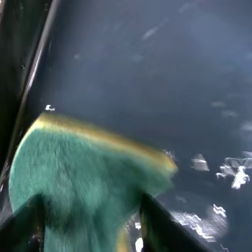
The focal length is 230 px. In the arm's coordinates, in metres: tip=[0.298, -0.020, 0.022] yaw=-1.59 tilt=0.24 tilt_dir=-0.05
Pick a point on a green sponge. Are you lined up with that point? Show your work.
Green sponge: at (78, 174)
Going straight down, the gripper lands at: (90, 206)
Offset right in the image ≈ -0.005 m
Offset up in the image ≈ 0.015 m
Image right, in the arm's axes = (cos(yaw), sin(yaw)) = (cos(-1.59), sin(-1.59)) = (-0.019, -1.000)
Image up, in the arm's axes = (-sin(yaw), cos(yaw)) = (1.000, -0.019)
Move = offset right × image right + offset up × image up = -0.005 × (-0.019, -1.000) + 0.015 × (1.000, -0.019) = (0.015, 0.005) m
Target = tip + move = (0.298, -0.020) + (0.015, 0.005) = (0.313, -0.015) m
Length of the move = √(0.015² + 0.005²) = 0.016 m
Lined up (within 0.02 m)? 0.016 < 0.02, so yes
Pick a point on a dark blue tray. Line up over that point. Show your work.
Dark blue tray: at (162, 83)
Going straight down, the gripper lands at: (90, 206)
Offset right in the image ≈ 0.036 m
Offset up in the image ≈ 0.051 m
Image right, in the arm's axes = (cos(yaw), sin(yaw)) = (cos(-1.59), sin(-1.59)) = (-0.019, -1.000)
Image up, in the arm's axes = (-sin(yaw), cos(yaw)) = (1.000, -0.019)
Move = offset right × image right + offset up × image up = 0.036 × (-0.019, -1.000) + 0.051 × (1.000, -0.019) = (0.050, -0.037) m
Target = tip + move = (0.298, -0.020) + (0.050, -0.037) = (0.348, -0.057) m
Length of the move = √(0.050² + (-0.037)²) = 0.062 m
Lined up to begin with (within 0.02 m)? 0.062 ≥ 0.02, so no
